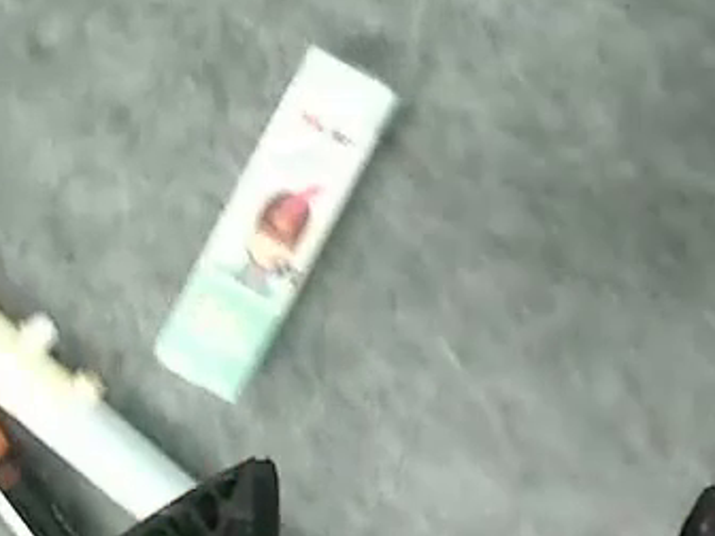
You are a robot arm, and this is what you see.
How much distance separates the camera from the small eraser at [277, 224]? Answer in centimetres. Return JSON. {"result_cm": 17.5}
In three-dimensional space, how far apart are the surface at [633, 305] and the small eraser at [277, 224]? Answer in centimetres. Return JSON. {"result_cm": 7.0}
Determine the distance from the surface at [188, 160] to the surface at [26, 113]. Answer in centimetres. Return JSON. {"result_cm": 3.1}
what is distance between the surface at [81, 528] and the surface at [488, 220]
Answer in centimetres. Return JSON. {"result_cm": 9.9}
How far do you reckon the surface at [662, 260] is from the surface at [592, 360]? Answer in centimetres. Return JSON. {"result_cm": 2.3}
Work out how far the surface at [26, 113] is from the camera's viewpoint. Answer in centimetres. Return JSON. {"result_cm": 18.3}
How far is the surface at [633, 305] from me, looking through this camera? Answer in centimetres. Return JSON. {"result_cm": 18.4}
